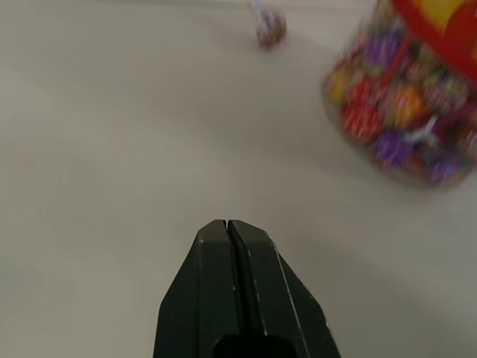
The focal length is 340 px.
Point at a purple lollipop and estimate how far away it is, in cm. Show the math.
Location: (393, 152)
Edges: (380, 136), (406, 161)
Apparent size = sqrt((406 - 380)^2 + (161 - 136)^2) = 36 px
Real size: about 2.5 cm
Distance from the camera = focal length * real size / apparent size = 340 * 2.5 / 36 = 23.6 cm
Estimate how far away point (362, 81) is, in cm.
22.8
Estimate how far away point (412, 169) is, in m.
0.236
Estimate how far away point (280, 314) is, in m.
0.060
